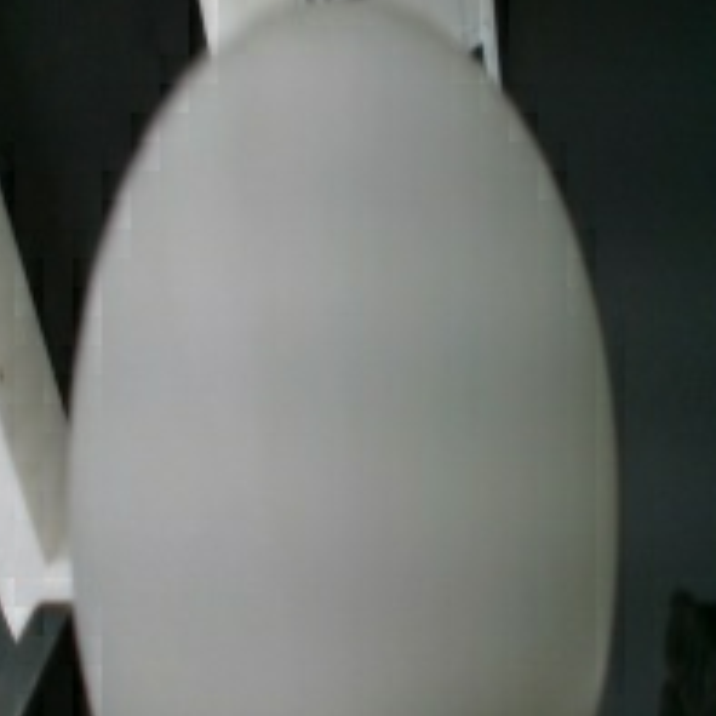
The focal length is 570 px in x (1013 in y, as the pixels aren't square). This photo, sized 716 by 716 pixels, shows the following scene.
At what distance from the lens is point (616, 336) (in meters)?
0.202

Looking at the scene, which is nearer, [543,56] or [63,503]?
[543,56]

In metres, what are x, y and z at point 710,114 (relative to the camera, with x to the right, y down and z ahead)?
(0.115, -0.045, 0.184)

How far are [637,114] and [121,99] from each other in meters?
0.167

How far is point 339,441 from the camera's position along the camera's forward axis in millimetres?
68

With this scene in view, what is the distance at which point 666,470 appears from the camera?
21.3cm

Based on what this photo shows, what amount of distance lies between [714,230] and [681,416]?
39mm

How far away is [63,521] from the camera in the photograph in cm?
20.2

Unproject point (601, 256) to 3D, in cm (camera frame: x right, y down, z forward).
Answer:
(8.4, -2.0, 19.6)

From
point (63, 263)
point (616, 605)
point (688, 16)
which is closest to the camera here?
point (688, 16)

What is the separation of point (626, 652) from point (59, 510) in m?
0.216

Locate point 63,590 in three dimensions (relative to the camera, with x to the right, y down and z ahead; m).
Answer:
(-0.097, 0.043, 0.193)

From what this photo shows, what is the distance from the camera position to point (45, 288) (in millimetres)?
201

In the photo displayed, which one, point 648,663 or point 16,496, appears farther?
point 648,663

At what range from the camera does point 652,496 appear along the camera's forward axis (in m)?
0.216

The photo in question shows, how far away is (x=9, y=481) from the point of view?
184 mm

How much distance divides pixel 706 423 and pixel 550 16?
0.341ft

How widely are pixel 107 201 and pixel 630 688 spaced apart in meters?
0.226

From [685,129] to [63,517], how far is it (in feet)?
0.727

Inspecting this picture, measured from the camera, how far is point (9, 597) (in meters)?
0.194

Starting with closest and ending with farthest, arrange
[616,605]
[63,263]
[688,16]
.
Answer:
[688,16]
[63,263]
[616,605]

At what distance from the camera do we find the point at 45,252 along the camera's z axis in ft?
0.649

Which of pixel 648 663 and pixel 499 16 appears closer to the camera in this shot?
pixel 499 16
